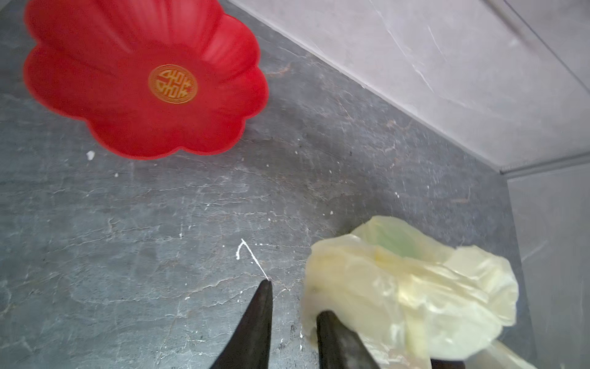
[request] Which is nearer in depth, the spot at (x=225, y=152) or the spot at (x=520, y=126)?
[reply] the spot at (x=225, y=152)
[request] Which is nearer in depth, the spot at (x=387, y=152) or the spot at (x=54, y=142)?
[reply] the spot at (x=54, y=142)
[request] For this image, determine the depth of the spot at (x=106, y=61).
[reply] approx. 26.6 cm
[request] Can you tell how far the spot at (x=206, y=219) is from the camera?
[reply] approx. 27.5 cm
[request] Range to the spot at (x=175, y=123)?
[reply] approx. 28.8 cm
